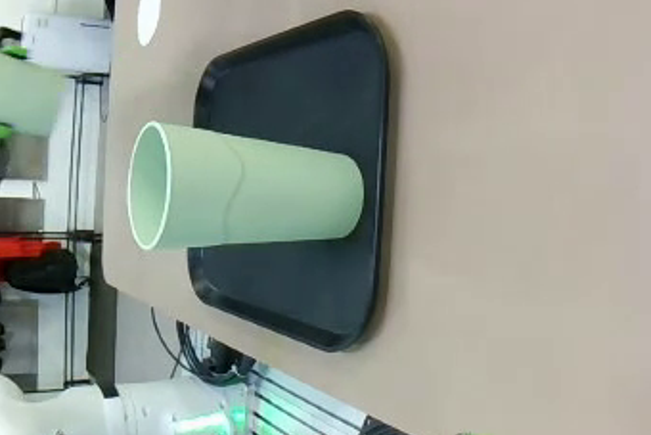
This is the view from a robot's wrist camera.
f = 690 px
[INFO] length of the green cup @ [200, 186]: 0.172m
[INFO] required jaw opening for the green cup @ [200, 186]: 0.071m
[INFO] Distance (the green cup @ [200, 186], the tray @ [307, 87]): 0.191m
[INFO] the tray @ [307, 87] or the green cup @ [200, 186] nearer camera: the green cup
